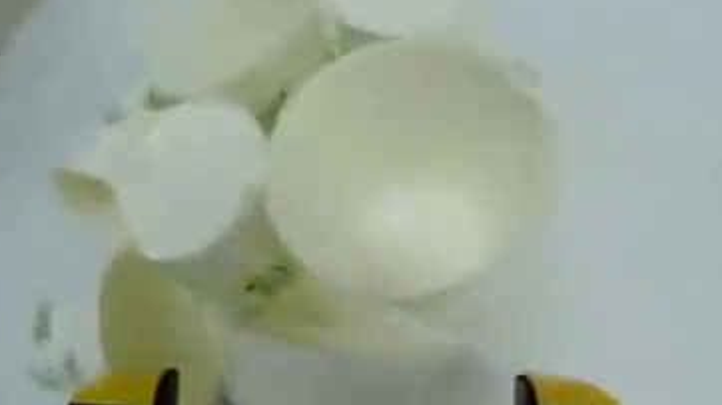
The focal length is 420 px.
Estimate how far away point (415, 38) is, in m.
0.116
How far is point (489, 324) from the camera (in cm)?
15.4
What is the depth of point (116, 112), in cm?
16.3
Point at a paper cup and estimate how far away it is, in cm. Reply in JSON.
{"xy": [405, 172], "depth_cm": 10.2}
